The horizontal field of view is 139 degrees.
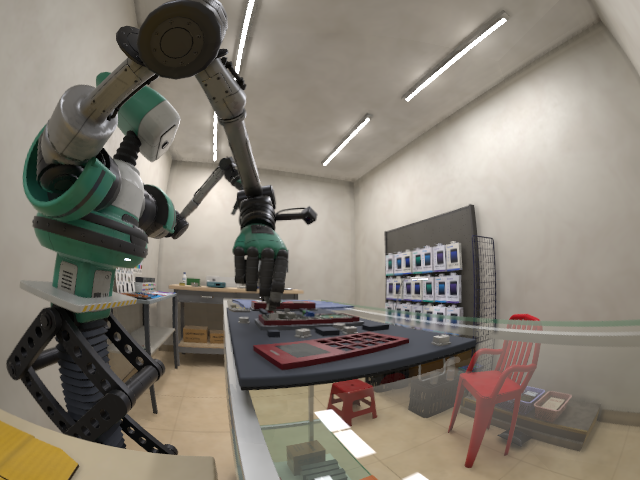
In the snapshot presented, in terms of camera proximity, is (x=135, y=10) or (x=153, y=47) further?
(x=135, y=10)

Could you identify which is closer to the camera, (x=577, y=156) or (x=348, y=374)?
(x=348, y=374)

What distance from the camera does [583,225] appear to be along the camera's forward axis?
1.07 m

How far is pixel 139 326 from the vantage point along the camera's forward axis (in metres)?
2.14

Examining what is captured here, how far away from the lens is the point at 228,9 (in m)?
1.15

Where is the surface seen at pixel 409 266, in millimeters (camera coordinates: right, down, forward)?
(933, 276, 2637)

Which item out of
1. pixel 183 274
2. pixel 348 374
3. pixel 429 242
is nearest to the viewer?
pixel 348 374

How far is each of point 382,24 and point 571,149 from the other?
1.52 m

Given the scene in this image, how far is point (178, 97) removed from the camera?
1964mm

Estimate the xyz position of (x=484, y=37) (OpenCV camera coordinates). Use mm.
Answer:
(1115, -1372, 1164)

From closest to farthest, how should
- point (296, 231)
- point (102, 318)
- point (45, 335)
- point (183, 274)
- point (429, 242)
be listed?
point (45, 335) → point (102, 318) → point (429, 242) → point (183, 274) → point (296, 231)

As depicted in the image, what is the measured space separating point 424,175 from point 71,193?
9.392ft

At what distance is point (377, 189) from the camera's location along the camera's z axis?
3514mm

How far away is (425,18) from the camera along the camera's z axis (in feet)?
3.90

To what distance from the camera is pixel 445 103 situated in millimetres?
2063

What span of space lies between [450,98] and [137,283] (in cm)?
324.8

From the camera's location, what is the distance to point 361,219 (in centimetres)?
389.0

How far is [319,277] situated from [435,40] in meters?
3.18

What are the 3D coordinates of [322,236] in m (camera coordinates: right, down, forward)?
(0.036, -0.051, 3.852)

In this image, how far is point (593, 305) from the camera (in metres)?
0.95

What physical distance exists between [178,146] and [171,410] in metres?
2.90

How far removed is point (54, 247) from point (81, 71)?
3.781 ft

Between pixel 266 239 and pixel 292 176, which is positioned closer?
pixel 266 239
